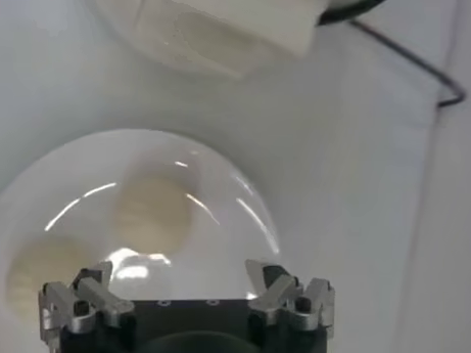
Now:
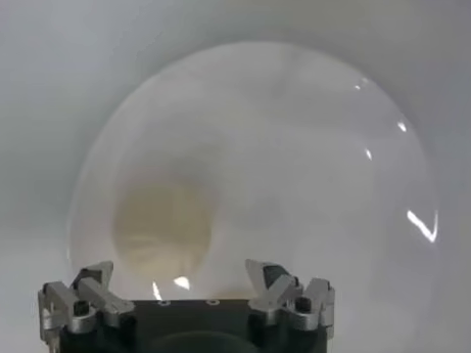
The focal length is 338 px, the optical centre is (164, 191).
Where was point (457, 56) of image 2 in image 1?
[304, 142]
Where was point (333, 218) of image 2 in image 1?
[202, 270]
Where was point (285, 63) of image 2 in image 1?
[158, 147]
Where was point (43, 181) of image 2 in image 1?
out of view
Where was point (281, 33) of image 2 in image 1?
[163, 117]
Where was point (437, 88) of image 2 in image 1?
[290, 166]
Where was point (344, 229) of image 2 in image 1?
[212, 279]
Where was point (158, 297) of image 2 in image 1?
hidden
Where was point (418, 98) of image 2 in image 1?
[275, 173]
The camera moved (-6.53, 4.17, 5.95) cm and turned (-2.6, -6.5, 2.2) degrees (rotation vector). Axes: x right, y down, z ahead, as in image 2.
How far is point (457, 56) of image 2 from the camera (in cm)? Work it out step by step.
Same point in image 1: (304, 142)
Lens distortion: small
Corrected for the turn = (304, 142) rotated by (2.6, 6.5, -2.2) degrees = (350, 117)
Parallax in x = 350 - 457 = -107 px
Pixels from centre = 350 - 164 = 186 px
Depth = (focal length * move right - pixels from centre * move ahead) / parallax = (338 * (-6.53) - 186 * 5.95) / (-107) = (-2207.14 - 1106.7) / (-107) = -3313.84 / (-107) = 31.0 cm
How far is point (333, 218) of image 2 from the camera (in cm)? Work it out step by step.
Same point in image 1: (202, 270)
Lens distortion: small
Corrected for the turn = (202, 270) rotated by (2.6, 6.5, -2.2) degrees = (244, 253)
Parallax in x = 244 - 333 = -89 px
Pixels from centre = 244 - 164 = 80 px
Depth = (focal length * move right - pixels from centre * move ahead) / parallax = (338 * (-6.53) - 80 * 5.95) / (-89) = (-2207.14 - 476) / (-89) = -2683.14 / (-89) = 30.1 cm
